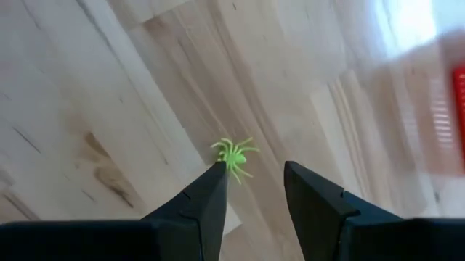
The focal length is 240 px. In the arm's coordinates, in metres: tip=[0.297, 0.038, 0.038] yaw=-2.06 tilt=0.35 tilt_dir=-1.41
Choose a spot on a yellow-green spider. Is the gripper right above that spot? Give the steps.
Yellow-green spider: at (231, 151)
Going straight down, the gripper lands at: (230, 147)
Error right in the picture: about 0.001 m
Error up in the picture: about -0.003 m
Picture right, in the arm's axes = (cos(yaw), sin(yaw)) = (cos(-2.06), sin(-2.06)) = (-0.470, -0.883)
Picture up, in the arm's axes = (-sin(yaw), cos(yaw)) = (0.883, -0.470)
Move = error right * picture right + error up * picture up = 0.001 * (-0.470, -0.883) + (-0.003) * (0.883, -0.470) = (-0.003, 0.001) m
Target = tip + move = (0.297, 0.038) + (-0.003, 0.001) = (0.294, 0.039) m
Length of the move = sqrt((-0.003)^2 + 0.001^2) = 0.003 m
Lined up (within 0.02 m)? 0.003 < 0.02, so yes
